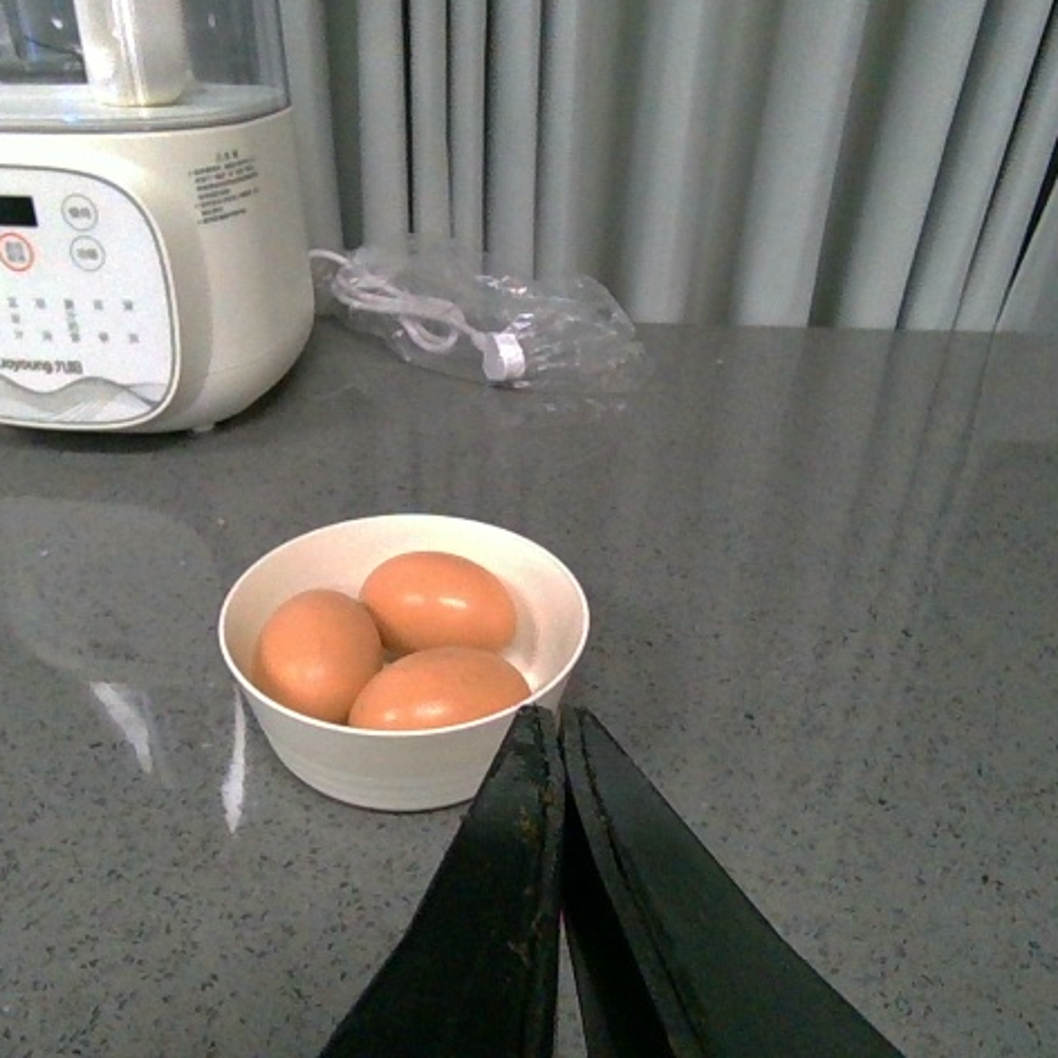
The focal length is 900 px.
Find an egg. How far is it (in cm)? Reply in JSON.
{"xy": [440, 687], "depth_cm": 26.1}
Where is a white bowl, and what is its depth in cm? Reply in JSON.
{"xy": [370, 767], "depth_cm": 25.3}
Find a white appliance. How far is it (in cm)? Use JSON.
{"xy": [90, 211], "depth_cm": 41.2}
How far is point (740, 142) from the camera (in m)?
0.66
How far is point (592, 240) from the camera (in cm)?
69.7
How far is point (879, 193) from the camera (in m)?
0.66
